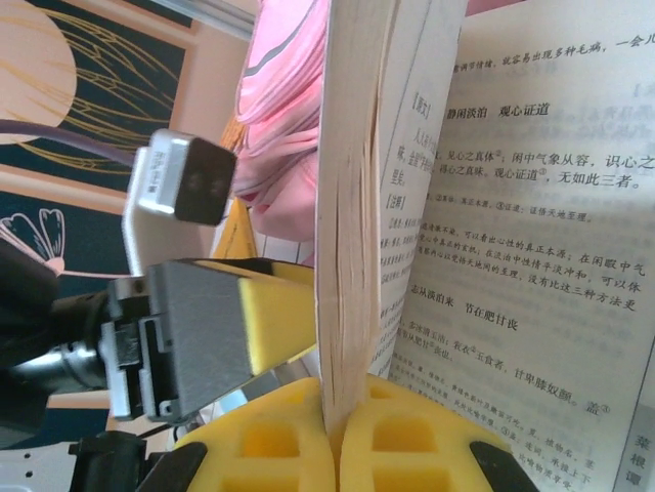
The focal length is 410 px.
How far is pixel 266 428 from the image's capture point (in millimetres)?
71

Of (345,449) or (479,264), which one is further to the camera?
(479,264)

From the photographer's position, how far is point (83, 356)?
0.204 meters

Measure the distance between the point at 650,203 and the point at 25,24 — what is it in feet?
2.967

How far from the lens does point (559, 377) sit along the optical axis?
144 mm

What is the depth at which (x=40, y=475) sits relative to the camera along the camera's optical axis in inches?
15.54

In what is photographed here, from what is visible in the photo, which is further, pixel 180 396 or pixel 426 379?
pixel 426 379

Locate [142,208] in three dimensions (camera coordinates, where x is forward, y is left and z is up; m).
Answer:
(0.200, 0.092, 0.021)

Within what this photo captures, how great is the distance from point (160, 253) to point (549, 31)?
20.6cm

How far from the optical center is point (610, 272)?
135 mm

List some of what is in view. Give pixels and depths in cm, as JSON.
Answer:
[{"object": "printed page", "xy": [532, 236], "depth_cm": 16.2}]

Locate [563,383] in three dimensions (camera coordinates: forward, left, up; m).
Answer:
(0.142, -0.084, -0.047)

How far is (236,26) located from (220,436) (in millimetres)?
916

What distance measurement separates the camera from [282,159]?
9.45 inches

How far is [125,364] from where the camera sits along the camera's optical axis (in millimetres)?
167

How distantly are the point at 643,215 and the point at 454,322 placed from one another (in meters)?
0.086

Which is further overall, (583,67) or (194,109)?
(194,109)

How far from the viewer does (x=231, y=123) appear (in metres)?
0.655
